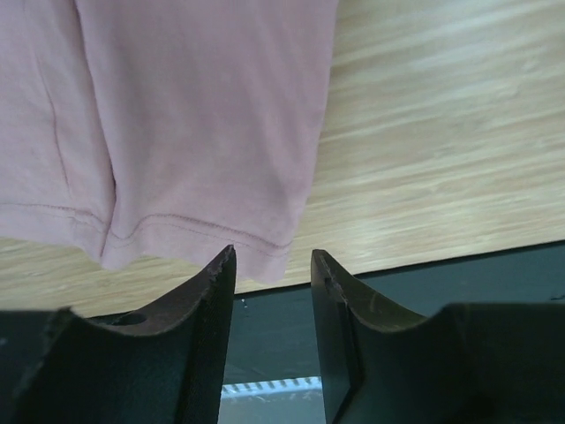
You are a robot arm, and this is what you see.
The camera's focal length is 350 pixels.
Is my end effector aligned on the pink cloth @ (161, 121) inside 2.7 centimetres?
No

How much more must the gripper move forward for its fingers to be level with the pink cloth?
5.8 centimetres

